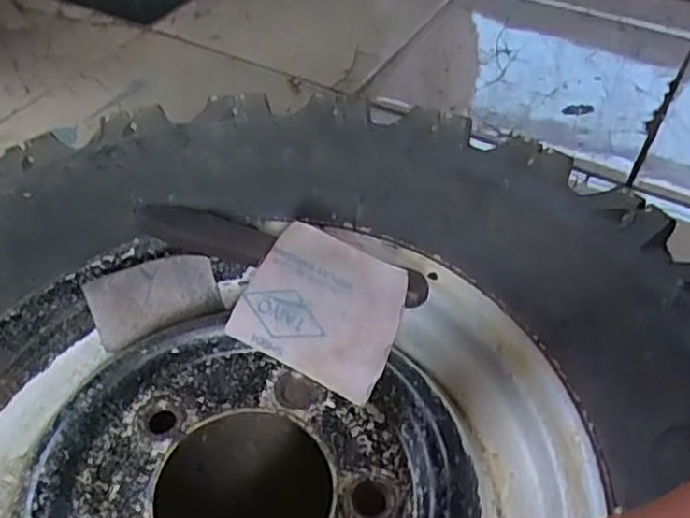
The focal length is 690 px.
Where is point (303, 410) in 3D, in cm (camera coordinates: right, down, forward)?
(-2.9, 10.6, 48.8)

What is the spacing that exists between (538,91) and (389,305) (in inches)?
24.82

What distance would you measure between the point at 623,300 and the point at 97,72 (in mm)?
909

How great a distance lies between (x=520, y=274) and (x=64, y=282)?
350mm

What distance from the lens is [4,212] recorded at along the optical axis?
55.3cm

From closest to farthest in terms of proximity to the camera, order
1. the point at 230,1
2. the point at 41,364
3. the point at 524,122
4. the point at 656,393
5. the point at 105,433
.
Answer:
the point at 656,393 < the point at 105,433 < the point at 41,364 < the point at 524,122 < the point at 230,1

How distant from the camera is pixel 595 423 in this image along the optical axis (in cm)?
44.5

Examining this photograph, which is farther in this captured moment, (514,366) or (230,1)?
(230,1)

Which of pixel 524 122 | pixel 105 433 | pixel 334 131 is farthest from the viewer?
pixel 524 122

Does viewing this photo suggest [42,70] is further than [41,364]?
Yes

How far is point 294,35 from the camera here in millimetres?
1134

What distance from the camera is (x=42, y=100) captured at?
1.047m

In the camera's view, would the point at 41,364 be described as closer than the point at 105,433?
No

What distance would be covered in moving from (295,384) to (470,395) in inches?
5.15

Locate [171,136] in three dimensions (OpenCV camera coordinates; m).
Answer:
(-0.155, -0.109, 0.619)

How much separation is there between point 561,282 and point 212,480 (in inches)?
14.33

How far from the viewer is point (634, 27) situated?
48.58 inches

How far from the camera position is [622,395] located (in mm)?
440

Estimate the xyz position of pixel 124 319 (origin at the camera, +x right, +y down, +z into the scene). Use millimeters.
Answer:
(-177, 48, 556)

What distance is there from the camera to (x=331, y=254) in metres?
0.517

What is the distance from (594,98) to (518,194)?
548 millimetres

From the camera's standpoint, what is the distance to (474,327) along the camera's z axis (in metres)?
0.522

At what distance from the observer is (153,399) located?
496mm
